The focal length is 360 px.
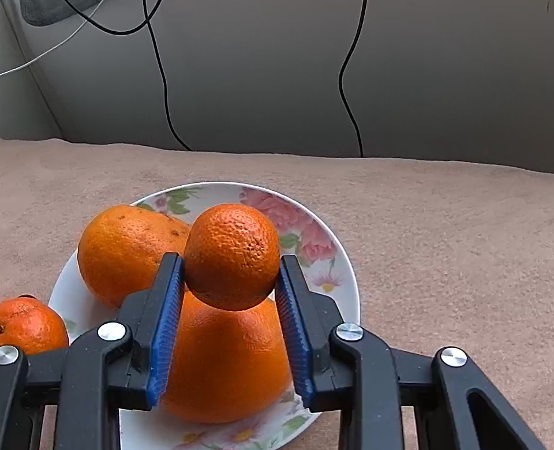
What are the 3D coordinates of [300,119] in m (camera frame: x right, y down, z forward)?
(0.030, -0.125, 0.412)

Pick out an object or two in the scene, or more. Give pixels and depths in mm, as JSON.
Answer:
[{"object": "floral white plate", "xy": [342, 272], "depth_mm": 186}]

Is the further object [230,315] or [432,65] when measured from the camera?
[432,65]

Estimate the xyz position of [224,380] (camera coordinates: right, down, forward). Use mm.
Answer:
(-18, 61, 129)

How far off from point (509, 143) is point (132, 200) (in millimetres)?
441

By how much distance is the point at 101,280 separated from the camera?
0.160 m

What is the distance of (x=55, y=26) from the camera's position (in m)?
0.367

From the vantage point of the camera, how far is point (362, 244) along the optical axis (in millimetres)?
232

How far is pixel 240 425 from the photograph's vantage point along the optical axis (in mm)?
148

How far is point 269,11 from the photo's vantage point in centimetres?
31.9

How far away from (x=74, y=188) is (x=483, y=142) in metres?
0.466

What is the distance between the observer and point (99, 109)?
0.469m

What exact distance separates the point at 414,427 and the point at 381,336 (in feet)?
0.190

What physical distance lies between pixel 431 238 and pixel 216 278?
0.174m

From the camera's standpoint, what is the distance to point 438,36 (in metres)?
0.304

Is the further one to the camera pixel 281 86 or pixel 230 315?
pixel 281 86

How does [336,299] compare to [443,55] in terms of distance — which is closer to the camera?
[336,299]

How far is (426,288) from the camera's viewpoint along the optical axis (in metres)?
0.206
